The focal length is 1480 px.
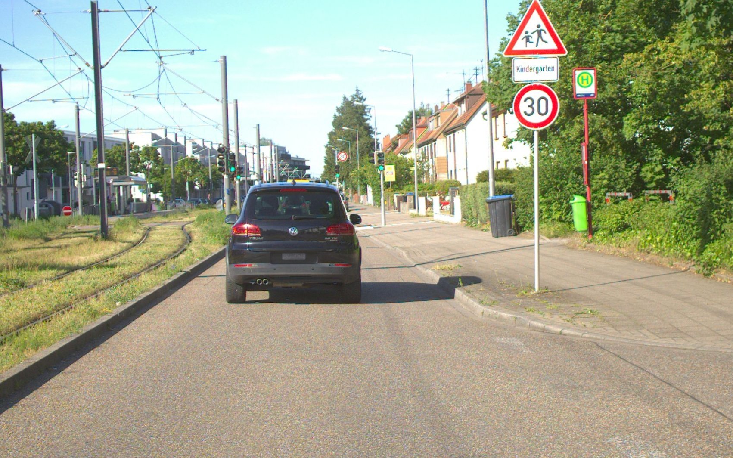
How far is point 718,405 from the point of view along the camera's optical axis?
10456mm

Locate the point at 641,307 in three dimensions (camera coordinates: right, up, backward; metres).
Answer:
(3.15, -0.90, -16.94)

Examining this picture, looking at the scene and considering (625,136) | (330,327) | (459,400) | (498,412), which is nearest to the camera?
(498,412)

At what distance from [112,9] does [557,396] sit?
34.7 m

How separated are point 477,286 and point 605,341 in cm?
680

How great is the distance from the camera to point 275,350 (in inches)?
558

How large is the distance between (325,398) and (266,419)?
3.57ft

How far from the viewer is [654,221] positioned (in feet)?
85.0

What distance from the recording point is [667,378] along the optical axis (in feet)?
39.2

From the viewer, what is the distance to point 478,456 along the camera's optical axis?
341 inches

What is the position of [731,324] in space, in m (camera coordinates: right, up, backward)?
(3.78, -0.98, -15.30)

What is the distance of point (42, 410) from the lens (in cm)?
1047

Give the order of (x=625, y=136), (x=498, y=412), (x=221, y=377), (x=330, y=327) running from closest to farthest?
(x=498, y=412) < (x=221, y=377) < (x=330, y=327) < (x=625, y=136)

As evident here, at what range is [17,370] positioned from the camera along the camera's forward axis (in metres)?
12.0

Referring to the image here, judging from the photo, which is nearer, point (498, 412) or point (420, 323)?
point (498, 412)

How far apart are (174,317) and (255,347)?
3602mm

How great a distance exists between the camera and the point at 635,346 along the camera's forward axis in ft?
47.2

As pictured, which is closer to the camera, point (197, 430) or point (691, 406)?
point (197, 430)

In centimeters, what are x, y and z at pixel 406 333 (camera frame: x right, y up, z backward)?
(43, -111, -1583)

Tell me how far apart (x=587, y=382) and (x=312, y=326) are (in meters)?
5.62

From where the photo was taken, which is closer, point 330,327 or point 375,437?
point 375,437

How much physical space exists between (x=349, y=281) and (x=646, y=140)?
59.7 feet

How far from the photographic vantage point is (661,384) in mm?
11574
